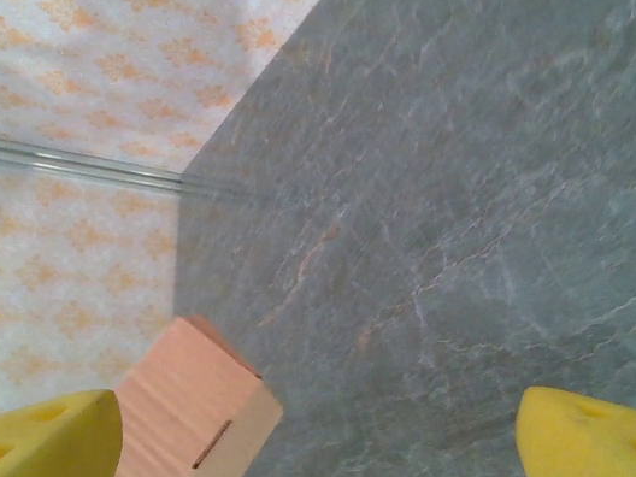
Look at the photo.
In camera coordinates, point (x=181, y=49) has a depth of 55.1 centimeters.
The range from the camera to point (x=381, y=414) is 32.1 centimeters.
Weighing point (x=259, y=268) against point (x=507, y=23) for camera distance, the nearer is point (x=507, y=23).
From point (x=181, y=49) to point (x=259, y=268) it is 27.4 centimeters.
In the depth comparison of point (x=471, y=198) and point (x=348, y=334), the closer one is point (x=471, y=198).
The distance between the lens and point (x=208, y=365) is 17.8 centimeters.
